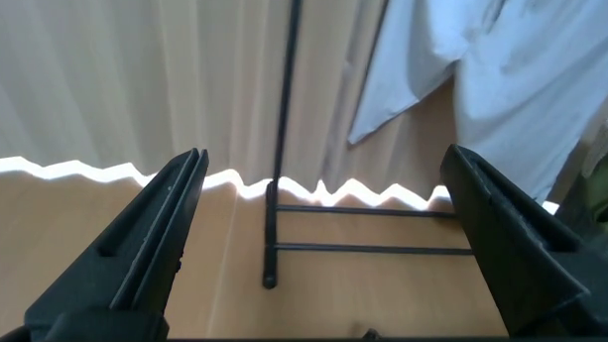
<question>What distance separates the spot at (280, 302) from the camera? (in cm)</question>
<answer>Approximately 78.6 cm.</answer>
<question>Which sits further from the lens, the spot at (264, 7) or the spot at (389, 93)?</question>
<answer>The spot at (389, 93) is deeper.</answer>
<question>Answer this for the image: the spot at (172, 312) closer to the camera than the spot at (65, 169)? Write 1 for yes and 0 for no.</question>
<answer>1</answer>
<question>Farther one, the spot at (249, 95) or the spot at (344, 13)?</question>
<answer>Farther: the spot at (249, 95)</answer>
